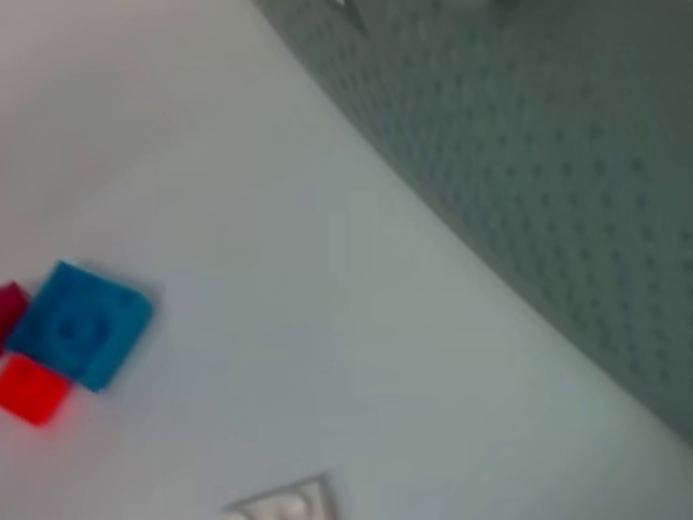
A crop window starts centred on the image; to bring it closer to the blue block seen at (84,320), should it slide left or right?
Left

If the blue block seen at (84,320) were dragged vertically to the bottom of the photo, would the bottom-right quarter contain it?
No

